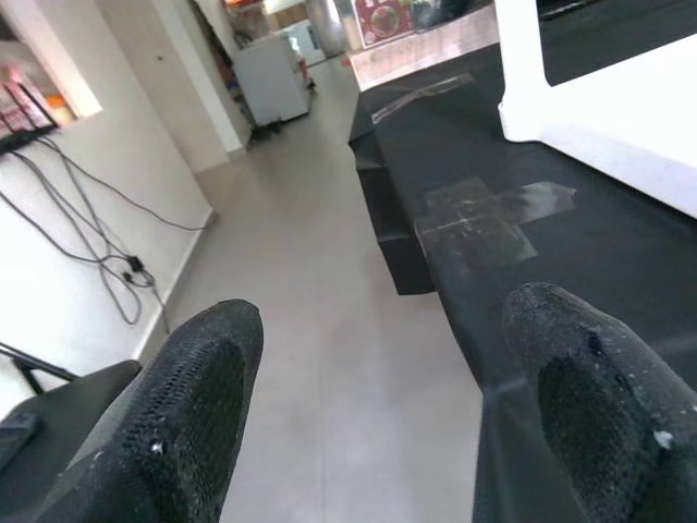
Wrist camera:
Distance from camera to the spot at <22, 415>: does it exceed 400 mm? Yes.
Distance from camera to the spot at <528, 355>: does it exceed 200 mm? No.
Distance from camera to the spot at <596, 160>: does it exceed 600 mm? No.
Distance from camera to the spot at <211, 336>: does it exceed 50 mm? Yes.
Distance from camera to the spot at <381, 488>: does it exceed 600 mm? Yes.
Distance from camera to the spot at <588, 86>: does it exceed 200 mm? Yes.
